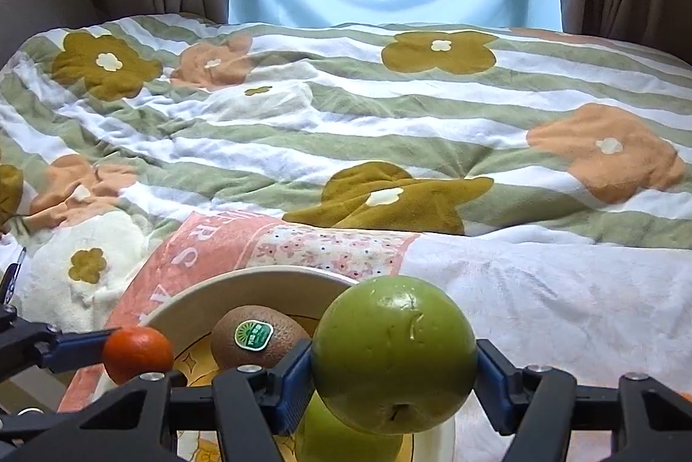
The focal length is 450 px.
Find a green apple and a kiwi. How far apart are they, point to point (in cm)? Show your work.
Green apple: at (393, 345), depth ~ 11.5 cm
Kiwi: at (251, 334), depth ~ 22.2 cm
Gap across the image ~ 7.6 cm
Depth gap = 22.2 - 11.5 = 10.7 cm
Distance = sqrt(gap across the image**2 + depth gap**2) = sqrt(7.6**2 + 10.7**2) = 13.1 cm
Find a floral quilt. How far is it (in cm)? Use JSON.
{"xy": [111, 132], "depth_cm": 83.0}
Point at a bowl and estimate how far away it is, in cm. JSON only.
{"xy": [297, 291], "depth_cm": 26.2}
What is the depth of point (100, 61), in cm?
89.8
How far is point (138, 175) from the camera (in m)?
0.75
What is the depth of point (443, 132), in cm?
74.7
